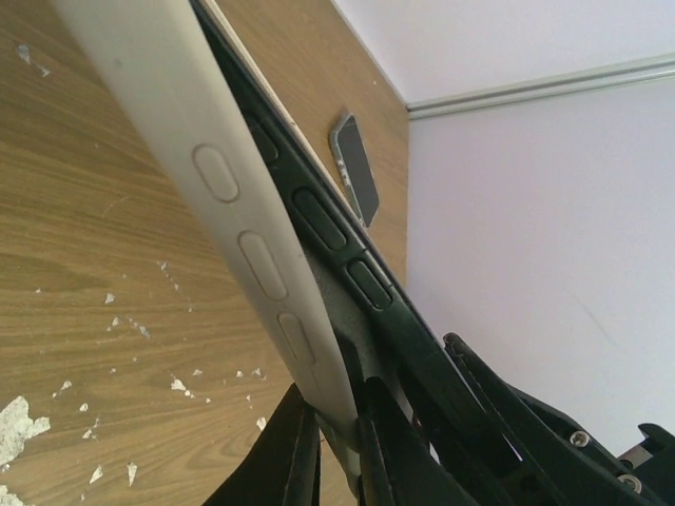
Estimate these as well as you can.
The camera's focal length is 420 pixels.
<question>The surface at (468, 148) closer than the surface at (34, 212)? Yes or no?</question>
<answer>No</answer>
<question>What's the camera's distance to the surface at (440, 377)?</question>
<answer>8 centimetres</answer>
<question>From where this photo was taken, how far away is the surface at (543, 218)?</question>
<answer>72 centimetres</answer>
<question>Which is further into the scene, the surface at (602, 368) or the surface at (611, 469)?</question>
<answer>The surface at (602, 368)</answer>
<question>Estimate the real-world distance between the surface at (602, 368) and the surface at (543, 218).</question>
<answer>26 centimetres</answer>
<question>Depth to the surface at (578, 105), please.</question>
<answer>72 centimetres</answer>
